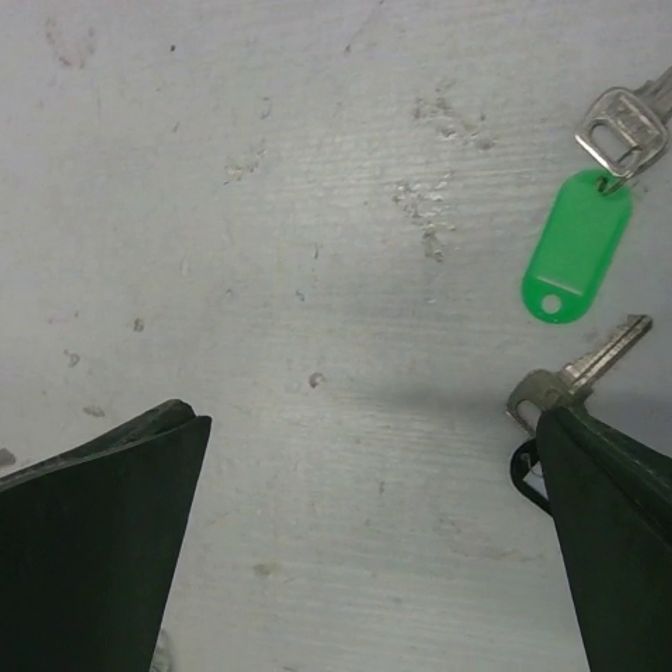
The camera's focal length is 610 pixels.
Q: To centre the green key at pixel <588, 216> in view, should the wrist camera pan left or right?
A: right
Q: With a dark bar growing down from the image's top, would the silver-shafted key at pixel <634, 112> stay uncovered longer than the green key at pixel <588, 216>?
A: no
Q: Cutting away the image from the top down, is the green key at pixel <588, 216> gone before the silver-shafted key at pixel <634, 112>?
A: no
